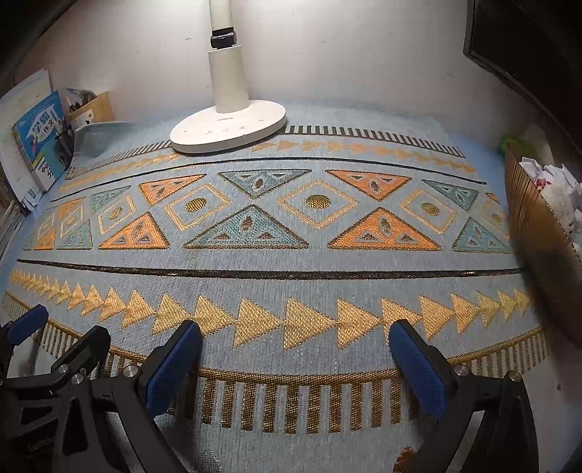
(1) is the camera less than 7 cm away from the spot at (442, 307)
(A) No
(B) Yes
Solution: A
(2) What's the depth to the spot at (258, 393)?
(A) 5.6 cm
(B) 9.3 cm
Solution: B
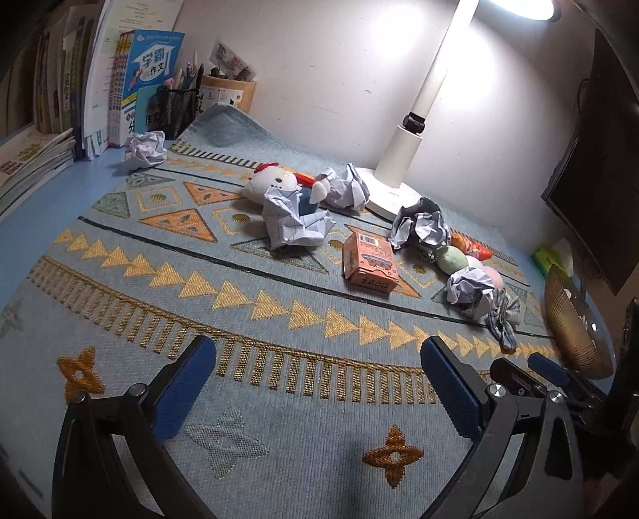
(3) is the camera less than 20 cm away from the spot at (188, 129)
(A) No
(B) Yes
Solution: A
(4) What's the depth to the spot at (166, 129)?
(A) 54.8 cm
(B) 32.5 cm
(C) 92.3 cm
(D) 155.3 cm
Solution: B
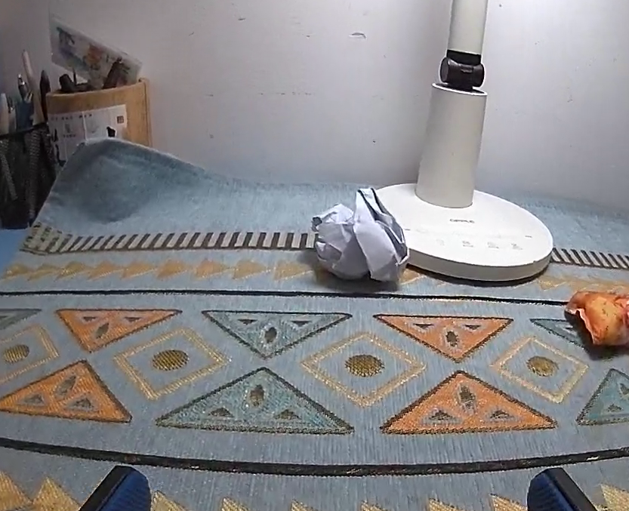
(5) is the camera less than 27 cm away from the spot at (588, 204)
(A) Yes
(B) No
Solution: B
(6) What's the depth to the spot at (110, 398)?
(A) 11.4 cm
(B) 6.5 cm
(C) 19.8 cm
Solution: C
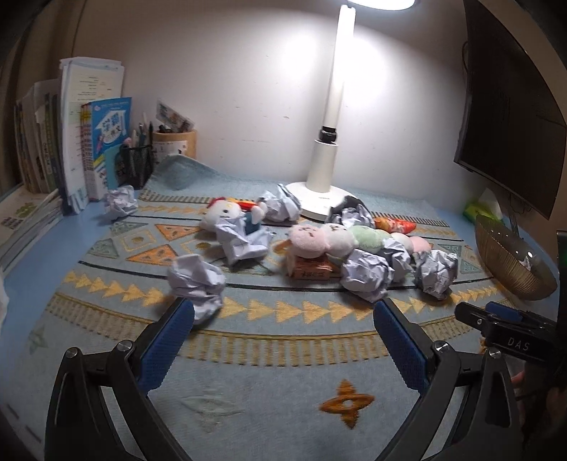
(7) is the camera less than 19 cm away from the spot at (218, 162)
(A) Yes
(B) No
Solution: B
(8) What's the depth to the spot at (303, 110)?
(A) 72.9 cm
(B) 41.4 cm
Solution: B
